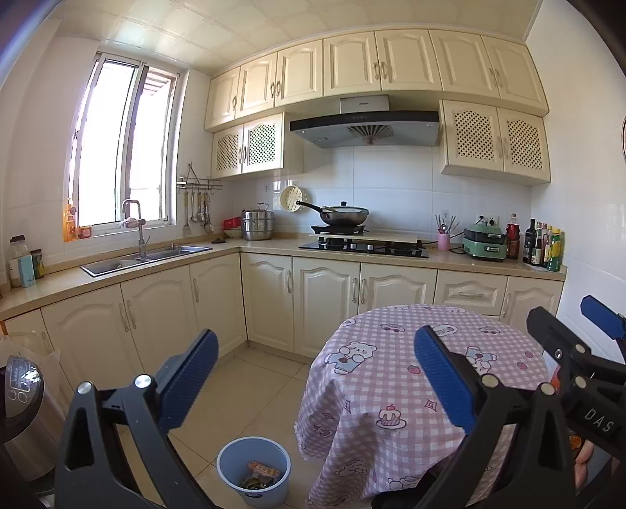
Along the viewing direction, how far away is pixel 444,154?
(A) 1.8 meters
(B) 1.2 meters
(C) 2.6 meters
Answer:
B
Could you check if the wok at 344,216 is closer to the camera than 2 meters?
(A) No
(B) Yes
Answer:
B
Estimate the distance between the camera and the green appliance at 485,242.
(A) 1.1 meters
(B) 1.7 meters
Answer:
A
